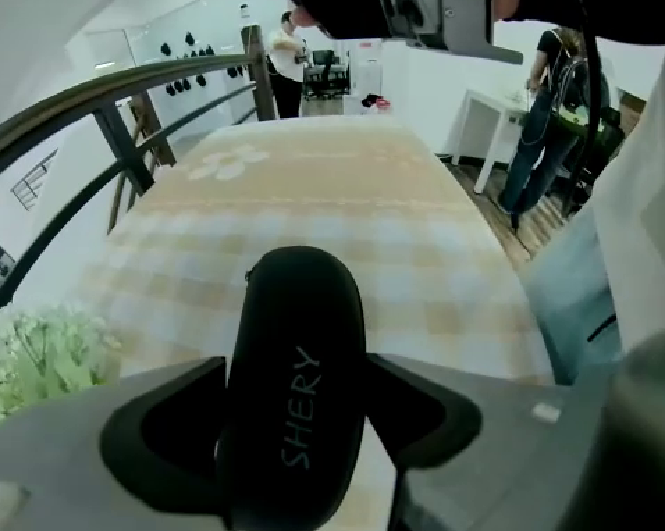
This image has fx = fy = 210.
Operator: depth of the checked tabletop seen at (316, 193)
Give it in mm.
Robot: about 288 mm
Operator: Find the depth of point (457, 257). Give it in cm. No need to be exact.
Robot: about 22 cm
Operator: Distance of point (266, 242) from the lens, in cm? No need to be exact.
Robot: about 23 cm
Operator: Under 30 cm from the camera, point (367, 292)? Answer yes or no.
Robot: yes
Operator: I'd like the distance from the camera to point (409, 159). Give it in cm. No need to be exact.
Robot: about 37 cm
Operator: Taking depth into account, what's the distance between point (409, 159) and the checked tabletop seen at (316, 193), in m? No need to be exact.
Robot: about 0.21 m
